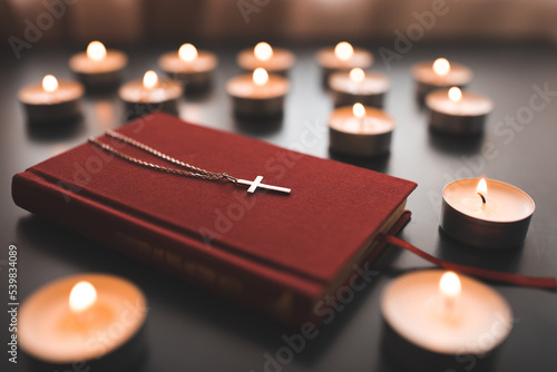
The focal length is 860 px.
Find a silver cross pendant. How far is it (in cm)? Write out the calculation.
Location: (261, 185)
Edge pixels: (236, 180), (290, 191)
Size in the image = √((290 - 236)² + (191 - 180)²) = 55 px
Actual size ≈ 2.2 cm
Distance from the camera = focal length · actual size / size in the image = 860 · 2.2 / 55 = 34.4 cm
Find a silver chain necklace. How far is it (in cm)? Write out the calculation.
Location: (176, 162)
Edge pixels: (89, 139), (287, 193)
Size in the image = √((287 - 89)² + (193 - 139)²) = 205 px
Actual size ≈ 8.6 cm
Distance from the camera = focal length · actual size / size in the image = 860 · 8.6 / 205 = 36.1 cm
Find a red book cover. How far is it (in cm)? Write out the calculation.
Location: (223, 214)
Edge pixels: (16, 177), (400, 227)
Size in the image = √((400 - 16)² + (227 - 177)²) = 387 px
Actual size ≈ 15.1 cm
Distance from the camera = focal length · actual size / size in the image = 860 · 15.1 / 387 = 33.6 cm
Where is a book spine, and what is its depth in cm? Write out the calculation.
Location: (159, 248)
Edge pixels: (12, 184), (309, 315)
Size in the image = √((309 - 12)² + (315 - 184)²) = 325 px
Actual size ≈ 12.2 cm
Distance from the camera = focal length · actual size / size in the image = 860 · 12.2 / 325 = 32.3 cm
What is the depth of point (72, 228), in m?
0.346
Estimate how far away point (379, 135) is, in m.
0.407
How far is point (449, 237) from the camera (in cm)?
34.8
